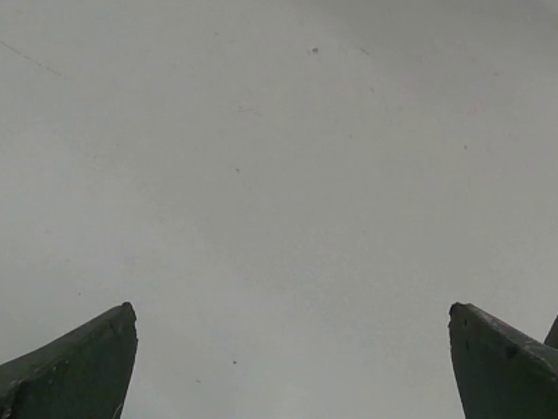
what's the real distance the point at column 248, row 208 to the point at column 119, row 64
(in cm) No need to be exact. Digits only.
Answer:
12
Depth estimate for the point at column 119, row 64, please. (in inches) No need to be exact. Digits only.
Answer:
13
